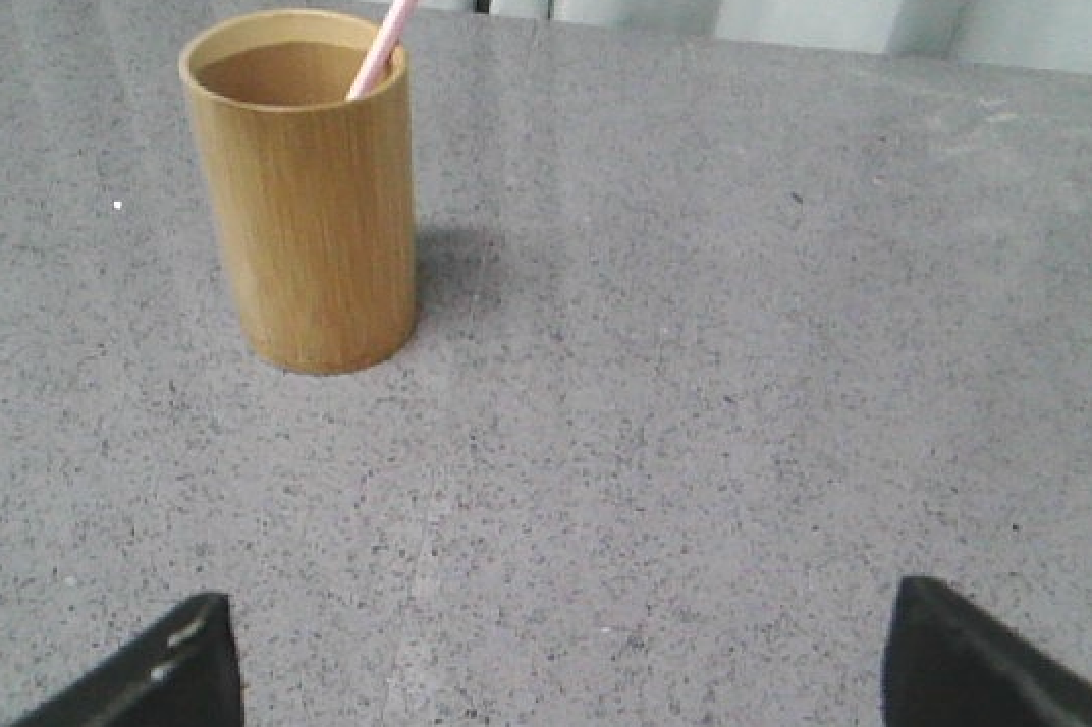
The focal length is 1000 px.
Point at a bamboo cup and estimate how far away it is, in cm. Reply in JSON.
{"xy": [306, 165], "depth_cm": 36.2}
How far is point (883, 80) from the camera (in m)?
0.671
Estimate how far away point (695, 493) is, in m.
0.405
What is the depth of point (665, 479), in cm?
40.9
